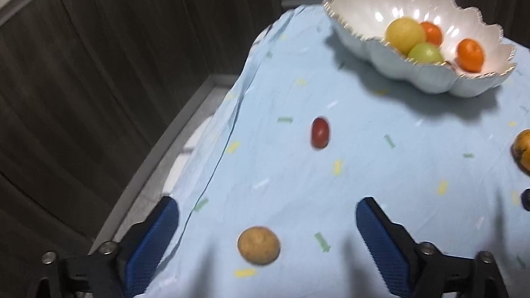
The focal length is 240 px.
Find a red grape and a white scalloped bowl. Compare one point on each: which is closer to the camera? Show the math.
Red grape: at (320, 133), depth ≈ 20.2 cm
White scalloped bowl: at (366, 52), depth ≈ 23.0 cm
Depths: 20.2 < 23.0
Closer to the camera: red grape
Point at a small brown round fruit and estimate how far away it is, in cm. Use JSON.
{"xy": [258, 245], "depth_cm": 14.2}
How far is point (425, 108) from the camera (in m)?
0.22
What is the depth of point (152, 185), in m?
0.80
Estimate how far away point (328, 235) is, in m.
0.15
